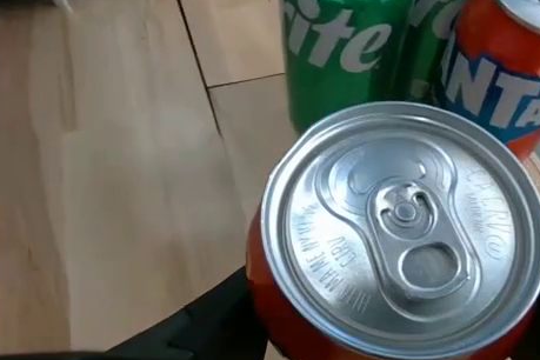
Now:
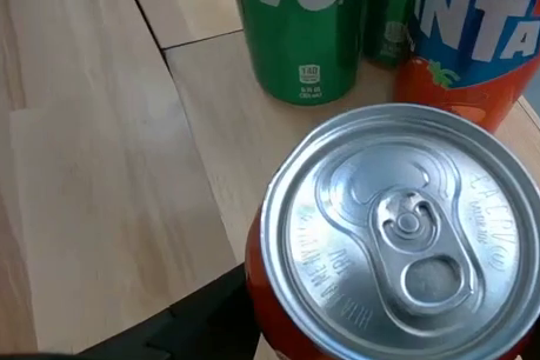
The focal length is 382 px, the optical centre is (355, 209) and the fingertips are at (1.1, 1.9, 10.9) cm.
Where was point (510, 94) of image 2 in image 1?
[522, 154]
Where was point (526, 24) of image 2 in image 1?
[538, 101]
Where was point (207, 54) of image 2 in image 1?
[249, 94]
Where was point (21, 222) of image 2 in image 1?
[64, 236]
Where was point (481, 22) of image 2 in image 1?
[500, 97]
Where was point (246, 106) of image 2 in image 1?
[281, 144]
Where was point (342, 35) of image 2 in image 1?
[375, 92]
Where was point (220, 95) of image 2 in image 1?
[258, 133]
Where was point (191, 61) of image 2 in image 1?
[233, 99]
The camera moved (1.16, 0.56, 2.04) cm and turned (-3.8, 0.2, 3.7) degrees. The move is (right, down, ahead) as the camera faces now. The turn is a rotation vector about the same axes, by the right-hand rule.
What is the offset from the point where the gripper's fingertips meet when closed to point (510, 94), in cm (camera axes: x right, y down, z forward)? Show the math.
Same point in image 1: (522, 154)
Lens distortion: small
With the camera's turn undone = (522, 154) rotated by (3.8, -0.2, -3.7) degrees = (518, 117)
Disparity in y = 117 - 94 = 23 px
Pixels from centre = 117 - 209 = -92 px
Depth = (focal length * move down - pixels from centre * move ahead) / disparity = (382 * 0.56 - (-92) * 2.04) / 23 = (213.92 - (-187.68)) / 23 = 401.6 / 23 = 17.5 cm
Right of the camera = (x - centre x) * depth / focal length = (510 - 355) * 17.5 / 382 = 7.1 cm
Down from the camera = (y - centre y) * depth / focal length = (94 - 209) * 17.5 / 382 = -5.3 cm
From the fingertips = (right, down, depth) - fingertips = (7.1, -5.3, 17.5) - (1.1, 1.9, 10.9) = (6.0, -7.2, 6.6) cm
Between the fingers? no
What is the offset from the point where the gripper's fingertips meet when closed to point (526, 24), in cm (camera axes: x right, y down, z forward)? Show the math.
Same point in image 1: (538, 101)
Lens distortion: small
With the camera's turn undone = (538, 101) rotated by (3.8, -0.2, -3.7) degrees = (532, 61)
Disparity in y = 61 - 24 = 37 px
Pixels from centre = 61 - 209 = -148 px
Depth = (focal length * move down - pixels from centre * move ahead) / disparity = (382 * 0.56 - (-148) * 2.04) / 37 = (213.92 - (-301.92)) / 37 = 515.84 / 37 = 13.9 cm
Right of the camera = (x - centre x) * depth / focal length = (526 - 355) * 13.9 / 382 = 6.2 cm
Down from the camera = (y - centre y) * depth / focal length = (24 - 209) * 13.9 / 382 = -6.7 cm
From the fingertips = (right, down, depth) - fingertips = (6.2, -6.7, 13.9) - (1.1, 1.9, 10.9) = (5.1, -8.6, 3.0) cm
Between the fingers? no
